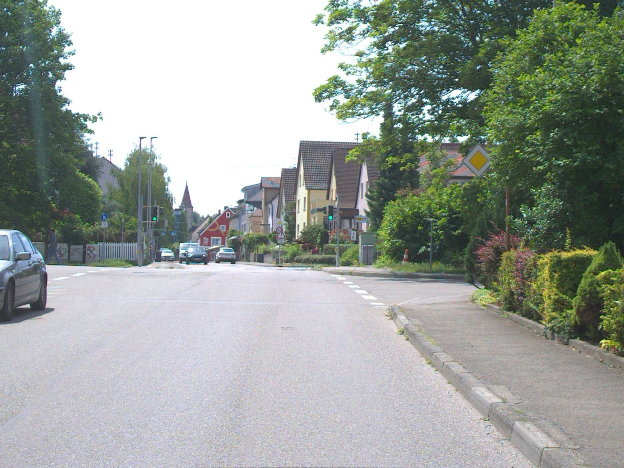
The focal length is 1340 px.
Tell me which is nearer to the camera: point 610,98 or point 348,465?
point 348,465

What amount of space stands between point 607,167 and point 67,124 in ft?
172

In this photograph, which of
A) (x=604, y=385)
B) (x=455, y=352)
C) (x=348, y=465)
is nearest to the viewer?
(x=348, y=465)

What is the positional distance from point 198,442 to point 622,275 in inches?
211

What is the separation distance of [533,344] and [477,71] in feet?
82.7

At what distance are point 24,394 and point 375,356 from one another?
4.86 m

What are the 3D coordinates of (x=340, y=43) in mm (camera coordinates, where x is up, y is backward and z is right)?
(6260, -44262, 933)

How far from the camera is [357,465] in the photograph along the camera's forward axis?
329 inches

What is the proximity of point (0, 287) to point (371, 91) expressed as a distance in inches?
987

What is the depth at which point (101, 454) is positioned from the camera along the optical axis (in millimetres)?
8649

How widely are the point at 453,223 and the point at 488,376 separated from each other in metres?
38.9

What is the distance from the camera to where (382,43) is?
4481cm

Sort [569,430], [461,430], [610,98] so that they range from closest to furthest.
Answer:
1. [569,430]
2. [461,430]
3. [610,98]

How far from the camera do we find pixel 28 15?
64.6 meters

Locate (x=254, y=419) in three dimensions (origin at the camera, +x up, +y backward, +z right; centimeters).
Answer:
(-141, -1020, -44)

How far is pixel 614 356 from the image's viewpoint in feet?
41.7

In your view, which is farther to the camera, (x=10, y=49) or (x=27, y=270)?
(x=10, y=49)

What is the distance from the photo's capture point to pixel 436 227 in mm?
51773

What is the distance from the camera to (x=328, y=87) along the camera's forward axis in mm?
44175

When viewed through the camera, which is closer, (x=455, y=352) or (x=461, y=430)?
(x=461, y=430)

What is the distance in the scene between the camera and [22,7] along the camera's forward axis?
6446 cm

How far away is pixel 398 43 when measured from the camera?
41.0 metres

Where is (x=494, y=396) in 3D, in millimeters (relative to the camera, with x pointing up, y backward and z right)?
(-1295, -10732, 1464)
